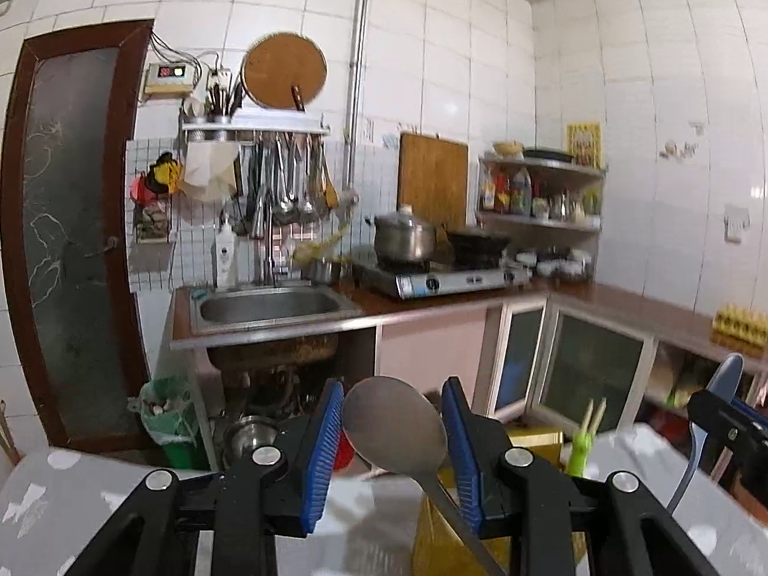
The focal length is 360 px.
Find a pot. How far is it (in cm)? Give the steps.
Pixel: (402, 237)
Edge pixels: (374, 245), (435, 226)
Span in pixels = sqrt((435 - 374)**2 + (245 - 226)**2) = 64 px
Real span ~ 23.9 cm
Depth = focal length * real span / span in pixels = 360 * 23.9 / 64 = 134.4 cm
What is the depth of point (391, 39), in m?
1.44
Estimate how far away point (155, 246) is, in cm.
118.4
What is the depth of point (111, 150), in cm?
98.6
